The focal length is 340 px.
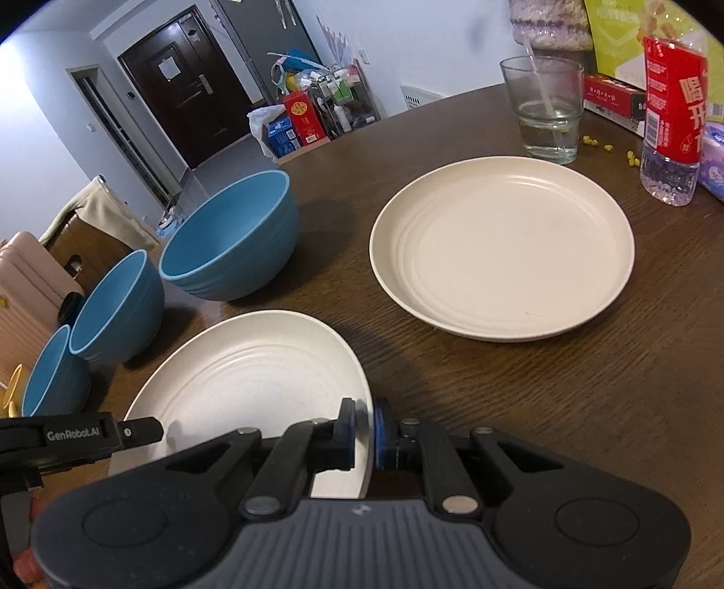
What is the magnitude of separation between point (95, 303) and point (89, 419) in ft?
1.03

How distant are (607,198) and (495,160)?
0.362 feet

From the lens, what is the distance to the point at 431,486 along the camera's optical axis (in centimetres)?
6.2

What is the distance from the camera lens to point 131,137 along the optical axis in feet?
9.17

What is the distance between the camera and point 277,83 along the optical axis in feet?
6.53

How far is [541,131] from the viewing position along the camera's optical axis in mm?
259

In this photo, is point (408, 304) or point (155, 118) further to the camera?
point (155, 118)

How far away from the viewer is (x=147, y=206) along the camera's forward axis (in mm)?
2677

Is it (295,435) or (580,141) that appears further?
(580,141)

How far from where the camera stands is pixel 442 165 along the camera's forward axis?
33.9 centimetres

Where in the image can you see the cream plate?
(502, 245)

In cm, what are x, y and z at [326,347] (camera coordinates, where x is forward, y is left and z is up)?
(17.5, 2.0, -1.2)

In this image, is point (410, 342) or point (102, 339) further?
point (102, 339)

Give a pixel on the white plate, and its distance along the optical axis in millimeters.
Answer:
[254,385], 194 millimeters

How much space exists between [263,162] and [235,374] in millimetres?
3236

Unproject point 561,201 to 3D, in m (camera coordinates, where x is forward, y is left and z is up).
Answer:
(0.230, -0.164, 0.103)

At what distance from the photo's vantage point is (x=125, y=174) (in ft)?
7.84

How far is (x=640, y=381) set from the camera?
0.475ft

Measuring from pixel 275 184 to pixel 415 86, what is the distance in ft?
3.68
